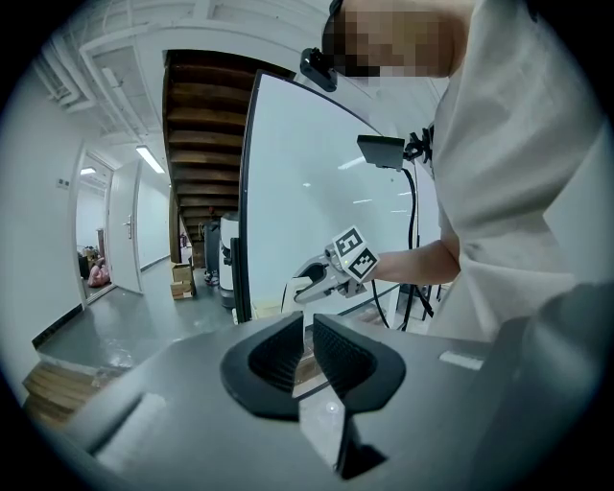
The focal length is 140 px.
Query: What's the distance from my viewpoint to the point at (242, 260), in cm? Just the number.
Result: 33.9
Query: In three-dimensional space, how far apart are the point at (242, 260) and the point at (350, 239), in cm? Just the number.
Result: 25.9
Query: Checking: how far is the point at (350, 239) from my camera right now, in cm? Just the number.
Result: 29.3
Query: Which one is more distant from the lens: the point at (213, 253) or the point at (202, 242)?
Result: point at (202, 242)
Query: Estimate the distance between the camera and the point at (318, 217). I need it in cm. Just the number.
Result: 44.8
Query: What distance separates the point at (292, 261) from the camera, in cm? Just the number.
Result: 41.3
